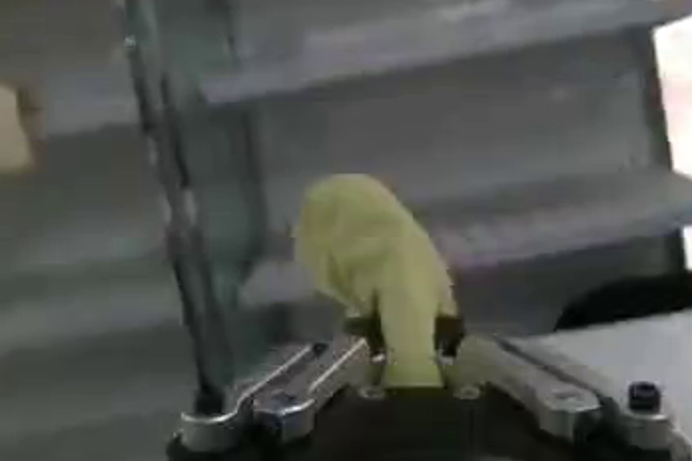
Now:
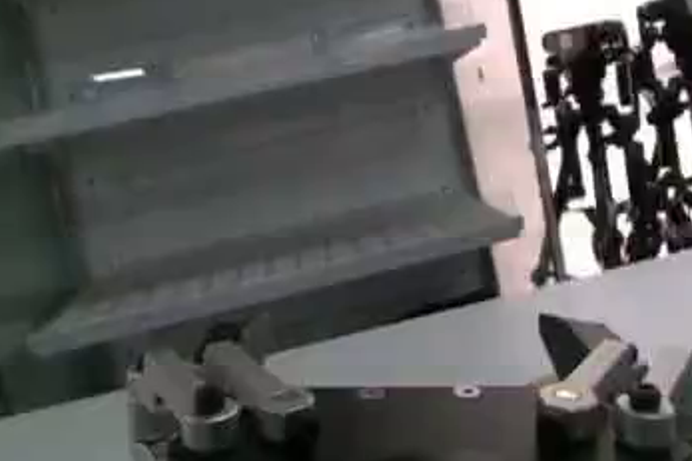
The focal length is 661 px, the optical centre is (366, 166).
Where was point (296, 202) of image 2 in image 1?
[478, 169]
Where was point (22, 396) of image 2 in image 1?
[235, 346]
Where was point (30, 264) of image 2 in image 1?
[234, 218]
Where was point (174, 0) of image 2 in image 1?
out of view
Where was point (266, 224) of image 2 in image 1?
[446, 190]
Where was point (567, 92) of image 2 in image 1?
out of view
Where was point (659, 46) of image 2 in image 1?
out of view
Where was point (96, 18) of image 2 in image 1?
out of view
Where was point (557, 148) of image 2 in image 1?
out of view
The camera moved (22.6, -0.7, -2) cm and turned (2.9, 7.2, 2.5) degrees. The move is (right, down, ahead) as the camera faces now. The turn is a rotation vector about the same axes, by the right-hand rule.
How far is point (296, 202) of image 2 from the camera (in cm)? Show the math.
Match in image 1: (478, 169)
Lens distortion: small
Corrected for the turn = (478, 169) rotated by (-2.9, -7.2, -2.5) degrees = (395, 199)
Disparity in x = 395 - 296 = 99 px
Pixels from centre = 395 - 366 = 29 px
Depth = (focal length * move right - pixels from centre * move ahead) / disparity = (661 * 22.6 - 29 * (-2)) / 99 = (14938.6 - (-58)) / 99 = 14996.6 / 99 = 151.5 cm
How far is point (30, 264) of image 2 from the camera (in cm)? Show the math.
Match in image 1: (234, 218)
Lens distortion: small
Corrected for the turn = (234, 218) rotated by (-2.9, -7.2, -2.5) degrees = (147, 262)
Disparity in x = 147 - 30 = 117 px
Pixels from centre = 147 - 366 = -219 px
Depth = (focal length * move right - pixels from centre * move ahead) / disparity = (661 * 22.6 - (-219) * (-2)) / 117 = (14938.6 - 438) / 117 = 14500.6 / 117 = 123.9 cm
